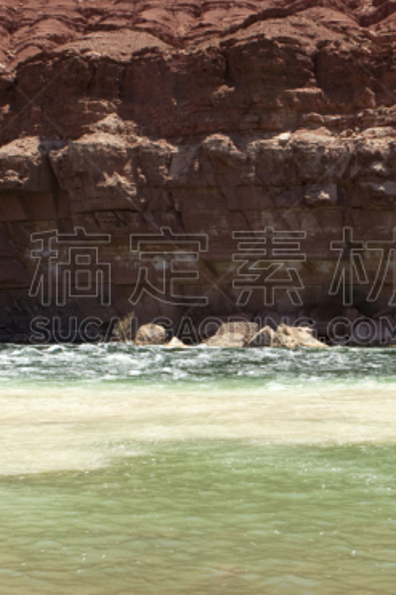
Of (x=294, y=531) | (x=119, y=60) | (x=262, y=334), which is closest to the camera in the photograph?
(x=294, y=531)

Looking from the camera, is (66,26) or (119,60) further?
(66,26)

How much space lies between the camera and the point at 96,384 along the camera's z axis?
16.4 m

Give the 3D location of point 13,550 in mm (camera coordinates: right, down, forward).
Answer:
(-1024, 1409, 4825)

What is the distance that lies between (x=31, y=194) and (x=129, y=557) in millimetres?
29115

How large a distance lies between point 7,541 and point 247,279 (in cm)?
2604

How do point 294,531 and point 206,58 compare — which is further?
point 206,58

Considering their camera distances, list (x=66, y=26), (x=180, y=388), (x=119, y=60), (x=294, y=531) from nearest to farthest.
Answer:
(x=294, y=531), (x=180, y=388), (x=119, y=60), (x=66, y=26)

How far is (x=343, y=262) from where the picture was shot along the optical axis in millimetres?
30164

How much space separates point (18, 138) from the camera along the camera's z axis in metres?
34.1

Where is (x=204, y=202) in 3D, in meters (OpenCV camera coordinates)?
(0.24, -3.44, 31.27)

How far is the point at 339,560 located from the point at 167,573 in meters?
0.92

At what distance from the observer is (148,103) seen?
1322 inches

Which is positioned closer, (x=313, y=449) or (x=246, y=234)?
(x=313, y=449)

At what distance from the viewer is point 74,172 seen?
31.7 m

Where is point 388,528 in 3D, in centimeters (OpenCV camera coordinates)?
(115, 139, 519)

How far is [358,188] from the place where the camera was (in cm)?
2974

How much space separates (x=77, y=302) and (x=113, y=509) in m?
26.8

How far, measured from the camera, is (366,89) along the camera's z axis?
31834 millimetres

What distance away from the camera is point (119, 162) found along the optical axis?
31720 millimetres

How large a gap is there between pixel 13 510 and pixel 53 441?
3.16 meters

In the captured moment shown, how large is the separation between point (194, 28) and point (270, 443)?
120ft

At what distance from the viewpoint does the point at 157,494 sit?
20.3 feet
